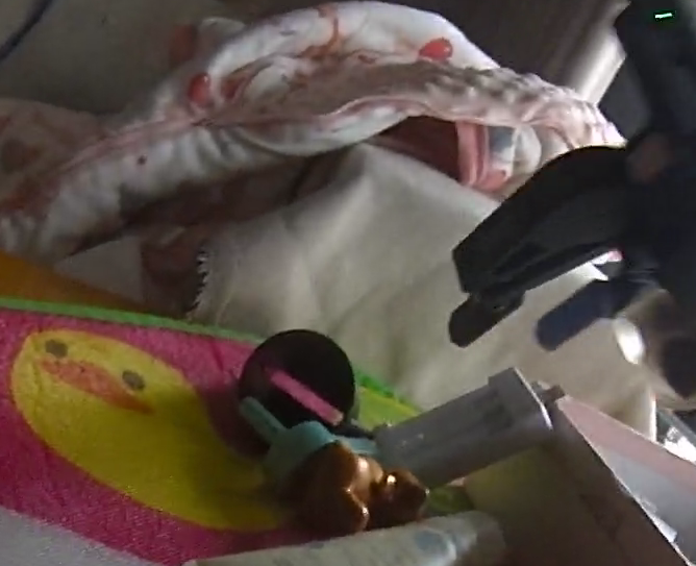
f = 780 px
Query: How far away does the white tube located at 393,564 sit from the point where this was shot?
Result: 24.1 cm
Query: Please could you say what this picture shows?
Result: A dark gripper hangs over a jumble of items, including white cloth with reddish markings, pink fabric with a yellow cartoon character, a grey-white cylinder and a shiny brown object.
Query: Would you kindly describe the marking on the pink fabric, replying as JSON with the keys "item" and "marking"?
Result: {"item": "pink fabric", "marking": "yellow cartoon character with dark eyes and an orange-pink mouth or beak"}
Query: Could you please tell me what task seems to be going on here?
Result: A black gripper seems to be reaching over a cluttered surface, perhaps to pick up or tidy one of the items.
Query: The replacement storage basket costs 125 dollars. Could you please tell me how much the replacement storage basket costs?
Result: 125 dollars
